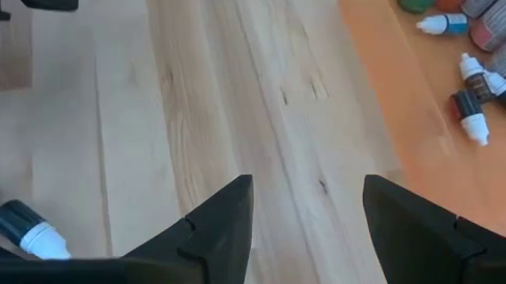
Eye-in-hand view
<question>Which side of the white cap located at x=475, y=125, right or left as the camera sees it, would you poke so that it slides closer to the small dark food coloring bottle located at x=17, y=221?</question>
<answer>Right</answer>
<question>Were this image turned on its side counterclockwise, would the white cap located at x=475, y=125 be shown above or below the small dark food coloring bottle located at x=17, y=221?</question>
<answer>Above</answer>
